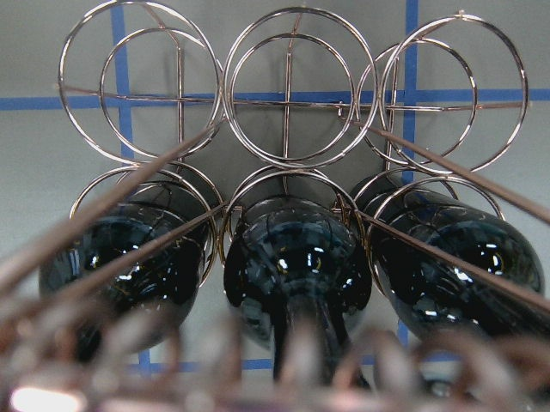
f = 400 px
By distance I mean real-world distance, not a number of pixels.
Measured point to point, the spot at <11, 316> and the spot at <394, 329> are 31.2cm apart.
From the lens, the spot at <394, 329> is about 36.2cm away.
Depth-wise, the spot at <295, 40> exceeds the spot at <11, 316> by 19.2cm.
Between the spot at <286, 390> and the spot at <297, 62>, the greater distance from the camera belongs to the spot at <297, 62>.
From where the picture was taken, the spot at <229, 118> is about 24.4cm away.
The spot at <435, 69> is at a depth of 32.8cm.
